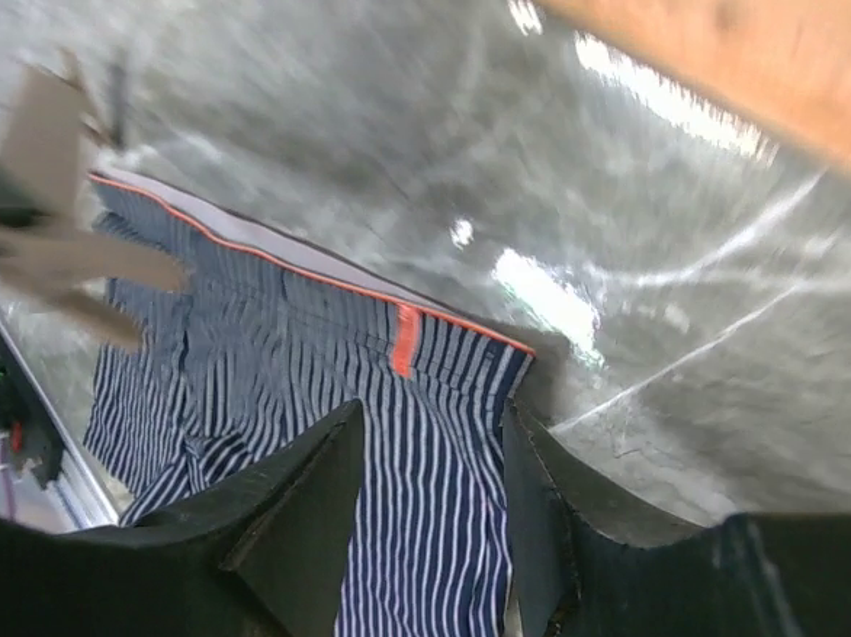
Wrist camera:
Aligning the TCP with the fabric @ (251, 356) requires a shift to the left.
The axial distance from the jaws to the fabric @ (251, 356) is 10.6 centimetres.
